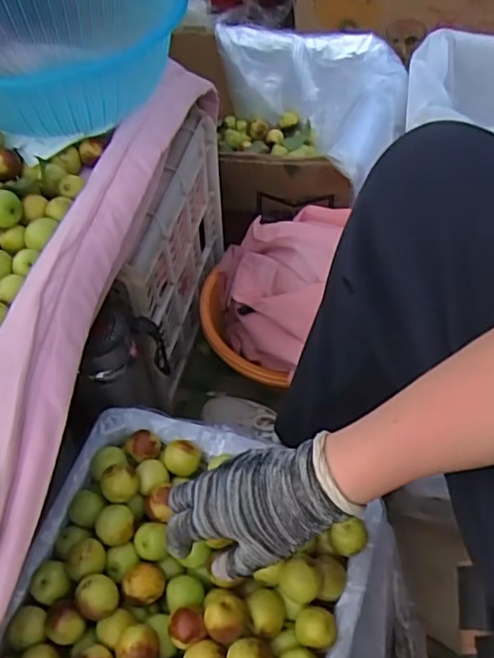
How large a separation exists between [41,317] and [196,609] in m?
0.270

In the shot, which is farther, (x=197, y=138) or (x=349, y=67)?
(x=349, y=67)

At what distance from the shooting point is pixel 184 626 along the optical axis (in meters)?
0.460

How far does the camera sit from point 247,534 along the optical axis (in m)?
0.390

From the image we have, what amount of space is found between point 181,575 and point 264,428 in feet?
0.870

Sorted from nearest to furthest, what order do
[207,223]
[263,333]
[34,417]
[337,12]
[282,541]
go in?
[282,541] → [34,417] → [263,333] → [207,223] → [337,12]

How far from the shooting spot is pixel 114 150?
1.968ft

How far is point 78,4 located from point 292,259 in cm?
40.6

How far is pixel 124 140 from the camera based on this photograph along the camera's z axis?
59.6 centimetres

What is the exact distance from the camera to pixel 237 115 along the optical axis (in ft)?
4.136

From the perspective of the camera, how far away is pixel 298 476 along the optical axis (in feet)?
1.277

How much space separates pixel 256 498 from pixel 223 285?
1.782 ft

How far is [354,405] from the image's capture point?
0.563 metres

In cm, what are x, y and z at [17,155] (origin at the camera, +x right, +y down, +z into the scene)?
(-24.2, -18.3, 61.1)

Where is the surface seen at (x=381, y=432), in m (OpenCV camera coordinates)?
(0.082, 0.064, 0.370)

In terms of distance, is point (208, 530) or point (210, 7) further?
point (210, 7)

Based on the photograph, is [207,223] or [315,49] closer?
[207,223]

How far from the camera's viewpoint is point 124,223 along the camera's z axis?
1.803 ft

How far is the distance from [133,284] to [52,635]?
331 mm

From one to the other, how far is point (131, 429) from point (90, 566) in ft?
0.446

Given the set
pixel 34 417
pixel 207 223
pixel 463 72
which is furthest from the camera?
pixel 463 72

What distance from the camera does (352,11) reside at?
1444 mm

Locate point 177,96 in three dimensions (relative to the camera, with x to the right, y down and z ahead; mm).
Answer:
(-78, -260, 659)
